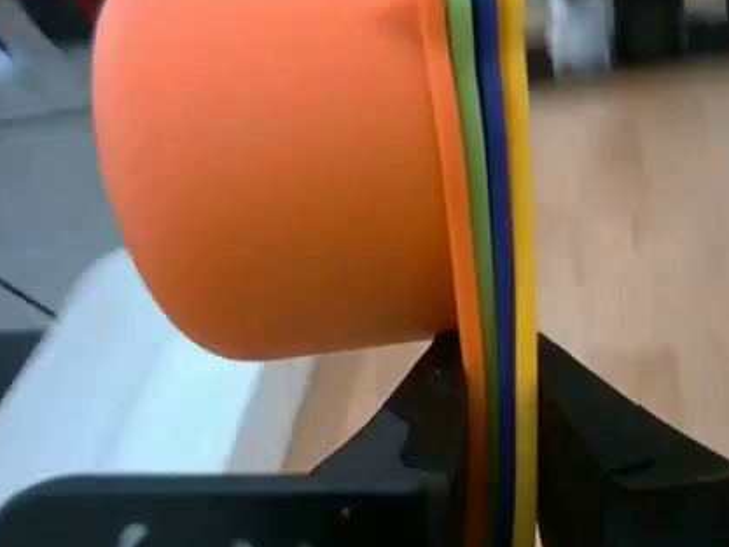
- Which one's nearer, the spot at (154, 172) or the spot at (616, 226)?
= spot at (154, 172)
- camera to the spot at (268, 341) distance pls
Measure in cm.
= 9.6
- Find the difference in distance from the camera, the spot at (593, 290) versus the spot at (469, 186). Measure in cm.
= 26.5
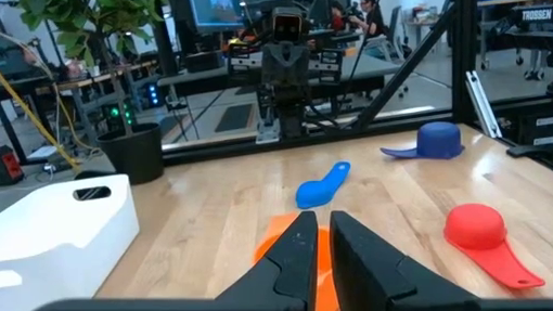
- Which one's nearer, the spot at (182, 260) or the spot at (77, 276)?
= spot at (77, 276)
- camera to the spot at (121, 148) distance pls
Measure in cm.
= 66.1
- Find the difference in distance from the camera, the spot at (55, 3) versus the spot at (427, 208). Measure in cm.
= 11.1
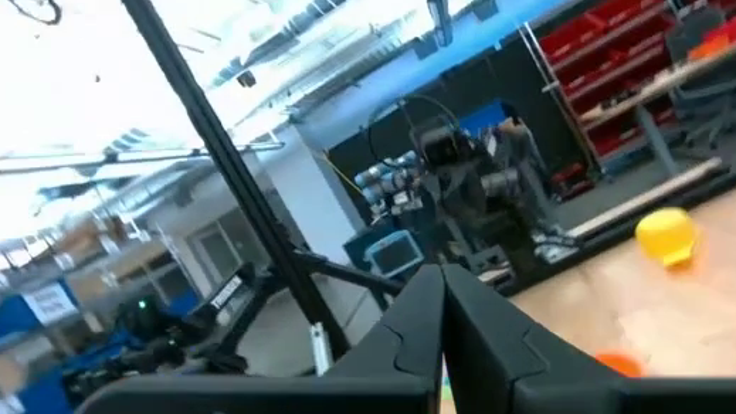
- Which one's nearer, the spot at (281, 21) or the spot at (301, 260)?
= spot at (301, 260)
- camera to the spot at (706, 24) distance pls
Measure in cm.
= 303.7
